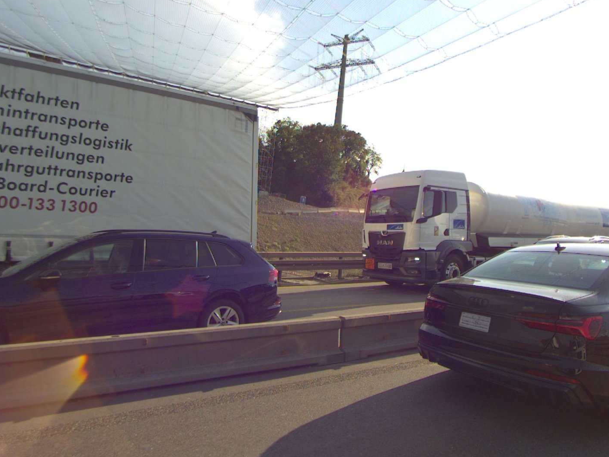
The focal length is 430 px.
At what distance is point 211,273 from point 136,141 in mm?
3341

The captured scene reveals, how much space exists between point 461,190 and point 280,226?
6489 cm

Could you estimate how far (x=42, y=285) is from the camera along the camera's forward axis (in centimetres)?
444

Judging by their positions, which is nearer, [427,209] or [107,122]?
[107,122]

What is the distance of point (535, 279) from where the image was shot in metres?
3.83

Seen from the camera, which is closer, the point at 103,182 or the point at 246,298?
the point at 246,298

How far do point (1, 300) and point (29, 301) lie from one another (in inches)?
9.4

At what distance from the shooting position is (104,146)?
23.5ft

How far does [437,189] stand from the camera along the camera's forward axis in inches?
460

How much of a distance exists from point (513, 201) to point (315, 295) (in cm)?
803

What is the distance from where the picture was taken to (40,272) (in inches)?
176

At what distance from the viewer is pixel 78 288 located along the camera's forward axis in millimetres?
4574

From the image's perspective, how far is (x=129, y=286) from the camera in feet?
16.1

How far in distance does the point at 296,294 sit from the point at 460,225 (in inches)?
211

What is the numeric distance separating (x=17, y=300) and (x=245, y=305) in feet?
8.54

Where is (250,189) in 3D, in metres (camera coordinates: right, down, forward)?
(-1.09, -0.76, 8.63)

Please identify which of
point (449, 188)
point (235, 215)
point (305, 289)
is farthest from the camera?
point (449, 188)

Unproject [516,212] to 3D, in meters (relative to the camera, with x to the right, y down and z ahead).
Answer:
(6.87, -0.48, 14.03)

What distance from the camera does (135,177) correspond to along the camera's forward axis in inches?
293

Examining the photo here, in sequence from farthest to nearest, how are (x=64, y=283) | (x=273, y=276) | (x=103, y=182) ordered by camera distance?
(x=103, y=182)
(x=273, y=276)
(x=64, y=283)

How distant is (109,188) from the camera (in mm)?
7175

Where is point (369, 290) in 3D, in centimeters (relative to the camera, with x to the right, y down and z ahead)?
(174, 158, 1139)

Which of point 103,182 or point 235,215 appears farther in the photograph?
point 235,215
